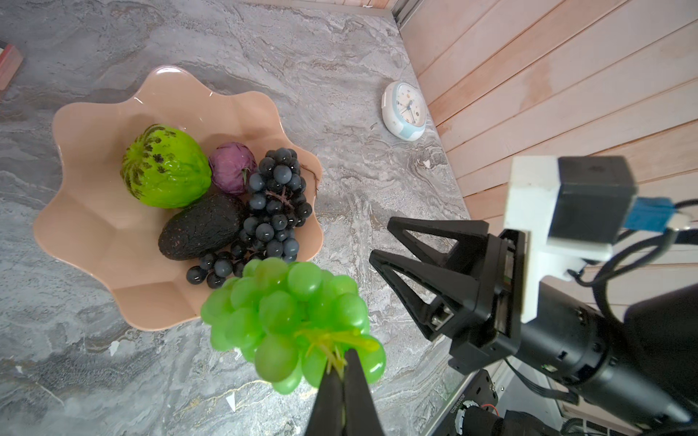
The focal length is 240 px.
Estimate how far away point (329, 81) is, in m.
0.431
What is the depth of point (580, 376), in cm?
16.0
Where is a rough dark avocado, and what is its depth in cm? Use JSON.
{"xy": [202, 229], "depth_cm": 24.9}
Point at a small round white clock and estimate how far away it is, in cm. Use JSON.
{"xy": [403, 105], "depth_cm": 46.3}
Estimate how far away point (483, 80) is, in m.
0.523
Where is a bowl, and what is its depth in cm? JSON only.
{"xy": [95, 227], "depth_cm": 22.1}
